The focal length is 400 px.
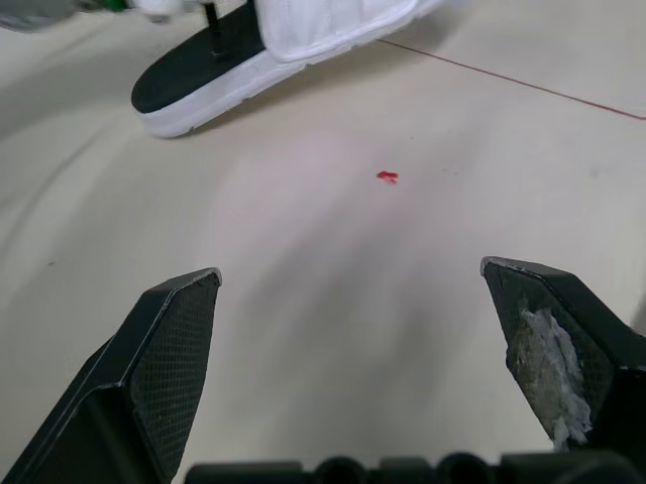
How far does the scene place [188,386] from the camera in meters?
0.08

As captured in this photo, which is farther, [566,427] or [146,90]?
[146,90]

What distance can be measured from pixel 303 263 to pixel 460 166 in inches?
4.69

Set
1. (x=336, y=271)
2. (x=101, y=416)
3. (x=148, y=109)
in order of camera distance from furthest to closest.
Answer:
(x=148, y=109)
(x=336, y=271)
(x=101, y=416)

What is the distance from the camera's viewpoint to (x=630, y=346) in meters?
0.06

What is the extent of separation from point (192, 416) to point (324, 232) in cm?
15.8

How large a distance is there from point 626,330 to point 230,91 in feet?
0.90

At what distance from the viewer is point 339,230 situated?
231 millimetres

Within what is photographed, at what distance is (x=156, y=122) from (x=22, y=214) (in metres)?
0.11

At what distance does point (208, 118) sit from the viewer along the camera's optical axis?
28.8 centimetres

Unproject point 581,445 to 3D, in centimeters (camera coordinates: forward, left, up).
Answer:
(6.5, -4.3, -3.4)

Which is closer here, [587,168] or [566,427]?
[566,427]

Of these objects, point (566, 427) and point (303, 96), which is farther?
point (303, 96)

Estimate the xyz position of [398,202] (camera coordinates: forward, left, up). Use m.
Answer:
(0.239, -0.044, 0.025)

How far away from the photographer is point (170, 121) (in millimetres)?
282

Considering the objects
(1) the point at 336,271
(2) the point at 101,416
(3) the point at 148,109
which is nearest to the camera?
(2) the point at 101,416

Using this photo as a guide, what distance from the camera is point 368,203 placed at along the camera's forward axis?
241mm

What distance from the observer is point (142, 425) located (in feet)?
0.20

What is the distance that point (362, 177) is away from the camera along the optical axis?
0.25 meters

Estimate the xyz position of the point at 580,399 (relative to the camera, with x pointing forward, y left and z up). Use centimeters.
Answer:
(6.5, -4.3, -2.6)

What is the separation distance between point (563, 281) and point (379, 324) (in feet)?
0.40

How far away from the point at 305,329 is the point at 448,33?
289 millimetres

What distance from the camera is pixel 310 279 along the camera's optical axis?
0.700 feet
